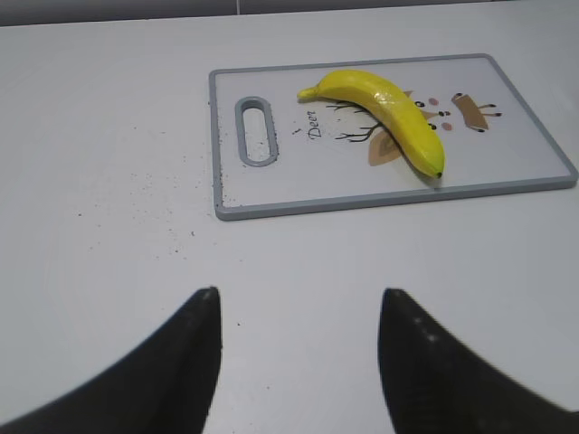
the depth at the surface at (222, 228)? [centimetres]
41.1 centimetres
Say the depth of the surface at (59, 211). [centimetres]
42.4 centimetres
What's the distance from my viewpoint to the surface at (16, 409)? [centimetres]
31.4 centimetres
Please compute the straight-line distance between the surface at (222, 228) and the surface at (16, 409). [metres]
0.202 metres
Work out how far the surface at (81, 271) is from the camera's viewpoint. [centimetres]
38.2 centimetres
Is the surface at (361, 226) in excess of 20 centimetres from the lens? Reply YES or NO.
YES
